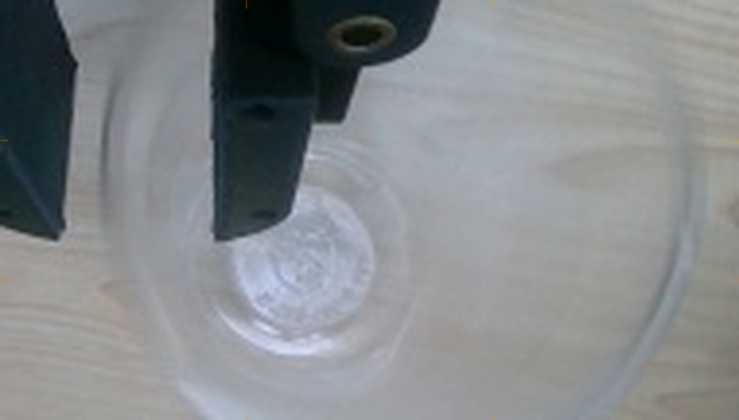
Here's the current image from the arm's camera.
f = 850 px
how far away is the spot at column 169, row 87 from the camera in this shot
17.7 cm.

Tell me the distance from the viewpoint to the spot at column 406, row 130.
19.6 cm.

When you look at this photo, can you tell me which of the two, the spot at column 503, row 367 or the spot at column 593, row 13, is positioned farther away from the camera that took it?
The spot at column 503, row 367.

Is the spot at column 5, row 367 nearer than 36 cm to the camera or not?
Yes.

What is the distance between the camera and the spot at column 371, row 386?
23.2 cm.

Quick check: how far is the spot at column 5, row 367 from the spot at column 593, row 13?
16.4 cm.

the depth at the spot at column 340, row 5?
7.0 cm.

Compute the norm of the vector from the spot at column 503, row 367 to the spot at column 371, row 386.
3.7 cm.

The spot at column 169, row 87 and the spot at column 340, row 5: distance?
11.5 cm.

